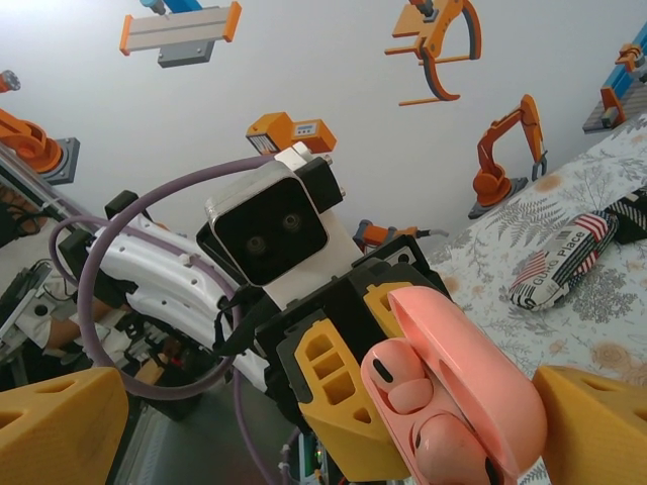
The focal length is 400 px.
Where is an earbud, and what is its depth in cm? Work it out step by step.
Pixel: (450, 457)
Edges: (414, 449), (483, 449)
Size in pixels = 483 - 414 = 69 px
Actual size: about 1.6 cm
Distance from the camera = focal length * actual size / size in pixels = 400 * 1.6 / 69 = 9.3 cm
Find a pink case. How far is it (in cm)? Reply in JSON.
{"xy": [486, 389], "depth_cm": 8.6}
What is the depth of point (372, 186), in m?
0.72
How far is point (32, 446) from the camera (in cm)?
6.6
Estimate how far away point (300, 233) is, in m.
0.18
